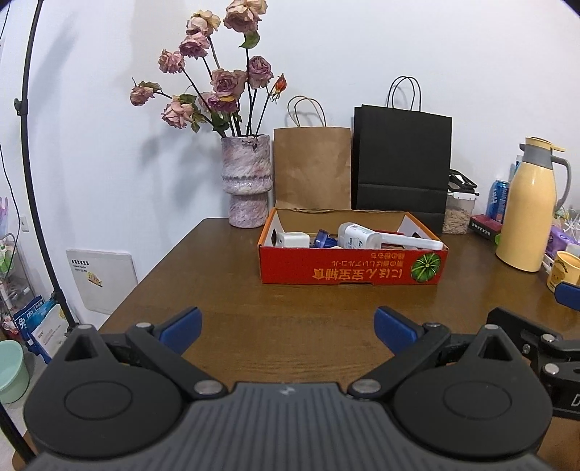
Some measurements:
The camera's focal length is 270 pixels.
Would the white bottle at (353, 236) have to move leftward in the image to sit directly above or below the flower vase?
Yes.
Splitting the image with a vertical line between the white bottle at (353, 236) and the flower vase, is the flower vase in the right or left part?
Left.
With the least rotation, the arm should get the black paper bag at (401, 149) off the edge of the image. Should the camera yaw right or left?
Left.
